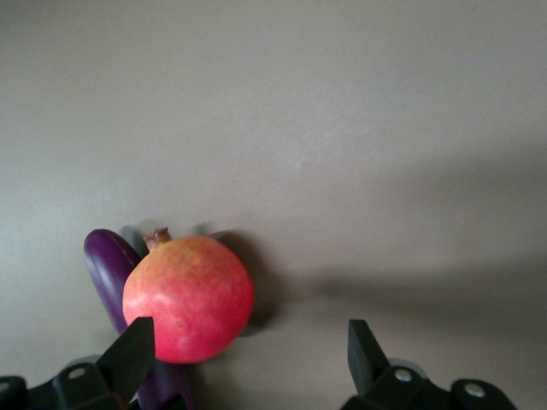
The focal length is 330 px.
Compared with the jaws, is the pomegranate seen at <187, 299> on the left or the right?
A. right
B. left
B
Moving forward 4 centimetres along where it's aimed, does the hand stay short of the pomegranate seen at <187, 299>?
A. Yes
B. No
B
